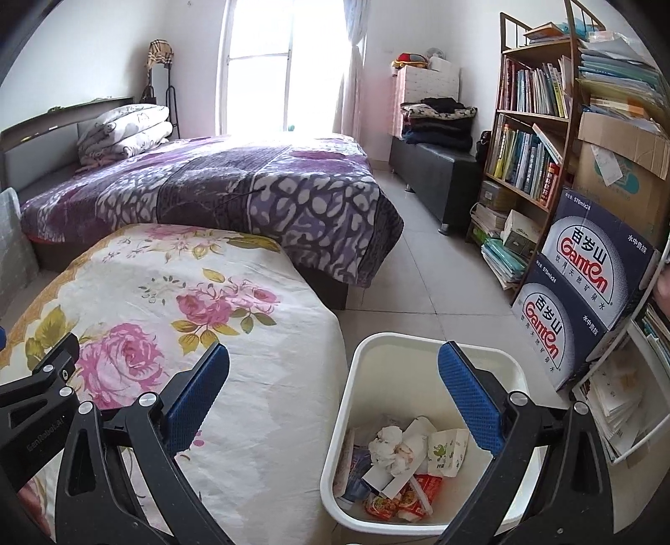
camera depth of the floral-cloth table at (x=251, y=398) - 8.6 inches
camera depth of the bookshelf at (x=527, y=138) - 27.0 inches
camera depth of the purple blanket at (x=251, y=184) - 20.7 inches
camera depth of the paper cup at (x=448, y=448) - 13.6 inches
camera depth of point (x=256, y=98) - 82.5 inches
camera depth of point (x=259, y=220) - 20.9 inches
